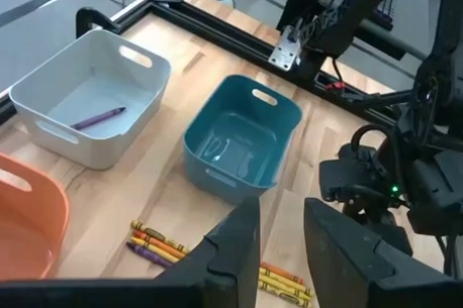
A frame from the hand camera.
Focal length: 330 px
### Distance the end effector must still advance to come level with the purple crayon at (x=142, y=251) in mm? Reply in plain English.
I'd say 241 millimetres.

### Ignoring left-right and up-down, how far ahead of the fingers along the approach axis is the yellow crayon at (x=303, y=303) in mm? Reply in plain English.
Approx. 242 millimetres.

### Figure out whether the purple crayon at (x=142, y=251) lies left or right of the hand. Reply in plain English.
That's left.

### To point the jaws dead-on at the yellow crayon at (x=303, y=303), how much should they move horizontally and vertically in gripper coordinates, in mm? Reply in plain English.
Shift 55 millimetres right and 278 millimetres down.

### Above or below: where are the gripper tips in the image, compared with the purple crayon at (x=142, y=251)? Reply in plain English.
The gripper tips appear above the purple crayon at (x=142, y=251) in the image.

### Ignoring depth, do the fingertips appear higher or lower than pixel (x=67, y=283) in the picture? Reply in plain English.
In the picture, the fingertips appear higher than pixel (x=67, y=283).

